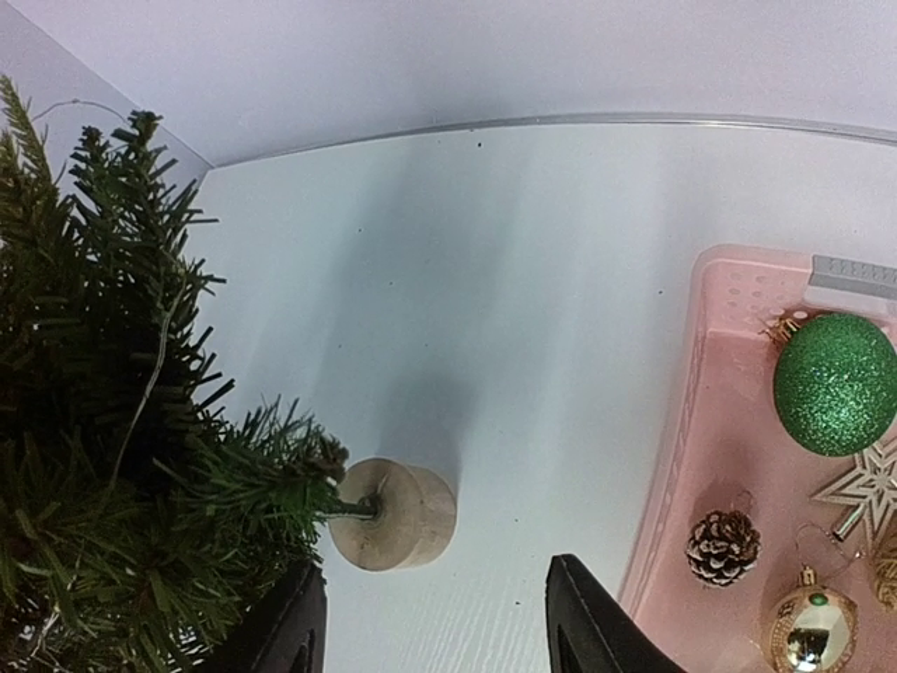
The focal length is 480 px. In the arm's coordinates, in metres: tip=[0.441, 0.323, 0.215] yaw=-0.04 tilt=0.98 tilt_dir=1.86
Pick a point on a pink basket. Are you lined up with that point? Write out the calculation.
Pink basket: pixel (726, 447)
Spot straight below the gripper: (589, 555)
Offset right in the picture ≈ 0.094 m
Offset up in the picture ≈ 0.053 m
Picture right, in the arm's axes = (cos(yaw), sin(yaw)) = (cos(-0.04), sin(-0.04)) = (0.999, -0.040)
Picture up, in the arm's axes = (-sin(yaw), cos(yaw)) = (0.040, 0.999)
Move = offset right · picture right + offset up · picture up = 0.094 · (0.999, -0.040) + 0.053 · (0.040, 0.999) = (0.096, 0.049) m
New position = tip + move = (0.441, 0.323) + (0.096, 0.049) = (0.537, 0.372) m
Length of the move = √(0.096² + 0.049²) = 0.108 m
Lined up (within 0.02 m)? 0.108 ≥ 0.02, so no
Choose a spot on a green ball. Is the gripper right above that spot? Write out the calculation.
Green ball: pixel (836, 370)
Spot straight below the gripper: (589, 555)
Offset right in the picture ≈ 0.148 m
Offset up in the picture ≈ 0.067 m
Picture right, in the arm's axes = (cos(yaw), sin(yaw)) = (cos(-0.04), sin(-0.04)) = (0.999, -0.040)
Picture up, in the arm's axes = (-sin(yaw), cos(yaw)) = (0.040, 0.999)
Move = offset right · picture right + offset up · picture up = 0.148 · (0.999, -0.040) + 0.067 · (0.040, 0.999) = (0.151, 0.061) m
New position = tip + move = (0.441, 0.323) + (0.151, 0.061) = (0.592, 0.384) m
Length of the move = √(0.151² + 0.061²) = 0.163 m
Lined up (within 0.02 m)? 0.163 ≥ 0.02, so no
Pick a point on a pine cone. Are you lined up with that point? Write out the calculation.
Pine cone: pixel (723, 543)
Spot straight below the gripper: (589, 555)
Offset right in the picture ≈ 0.080 m
Offset up in the picture ≈ -0.003 m
Picture right, in the arm's axes = (cos(yaw), sin(yaw)) = (cos(-0.04), sin(-0.04)) = (0.999, -0.040)
Picture up, in the arm's axes = (-sin(yaw), cos(yaw)) = (0.040, 0.999)
Move = offset right · picture right + offset up · picture up = 0.080 · (0.999, -0.040) + (-0.003) · (0.040, 0.999) = (0.080, -0.006) m
New position = tip + move = (0.441, 0.323) + (0.080, -0.006) = (0.521, 0.317) m
Length of the move = √(0.080² + (-0.006)²) = 0.080 m
Lined up (within 0.02 m)? 0.080 ≥ 0.02, so no
